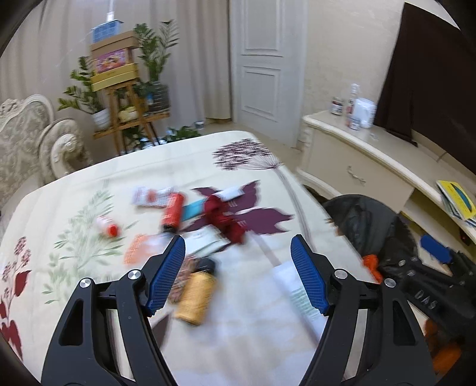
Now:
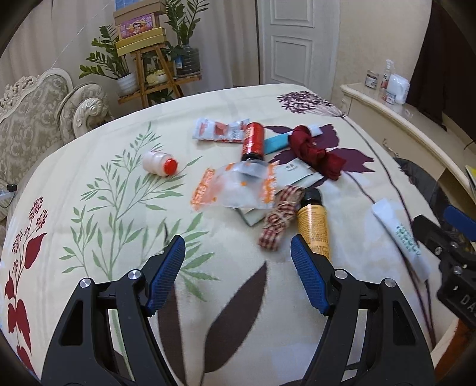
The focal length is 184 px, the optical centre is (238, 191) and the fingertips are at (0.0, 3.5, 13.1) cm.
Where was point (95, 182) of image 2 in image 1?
[64, 234]
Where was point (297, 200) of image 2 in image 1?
[190, 268]
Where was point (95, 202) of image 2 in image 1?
[64, 252]
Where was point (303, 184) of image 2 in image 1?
[202, 253]
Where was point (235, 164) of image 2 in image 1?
[151, 235]
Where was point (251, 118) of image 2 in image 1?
[181, 182]
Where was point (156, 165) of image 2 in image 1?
[103, 228]
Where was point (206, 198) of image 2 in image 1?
[132, 260]
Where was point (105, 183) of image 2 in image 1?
[71, 236]
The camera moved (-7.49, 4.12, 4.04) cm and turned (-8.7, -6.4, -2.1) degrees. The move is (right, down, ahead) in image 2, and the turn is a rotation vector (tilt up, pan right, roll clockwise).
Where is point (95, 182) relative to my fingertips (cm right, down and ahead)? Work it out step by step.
Match in image 1: (64, 234)
Lens distortion: too large to triangulate
Estimated depth: about 19.6 cm
Right of the camera: about -19.7 cm
Down from the camera: about -1.3 cm
Offset = (right, down, depth) - fingertips = (-19.7, -1.3, 19.6) - (0.0, 3.5, 13.1) = (-19.7, -4.8, 6.5) cm
Between the fingers? no
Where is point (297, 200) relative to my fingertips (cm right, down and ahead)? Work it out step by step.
Match in image 1: (190, 268)
Lens distortion: too large to triangulate
Estimated depth: about 13.8 cm
Right of the camera = (x - centre x) * depth / focal length = (297 - 238) * 13.8 / 184 = 4.4 cm
Down from the camera = (y - centre y) * depth / focal length = (200 - 191) * 13.8 / 184 = 0.7 cm
Offset = (right, down, depth) - fingertips = (4.4, 0.7, 13.8) - (0.0, 3.5, 13.1) = (4.4, -2.8, 0.7) cm
Between the fingers? no
